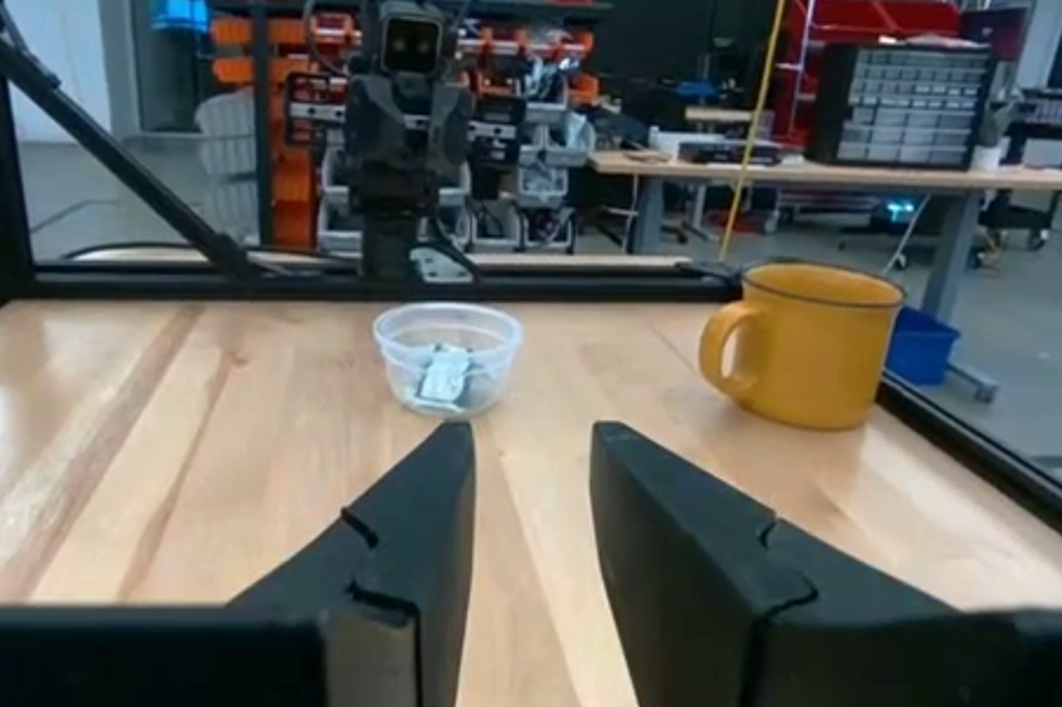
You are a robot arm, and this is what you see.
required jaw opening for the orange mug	4.6 inches
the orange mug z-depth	19.7 inches
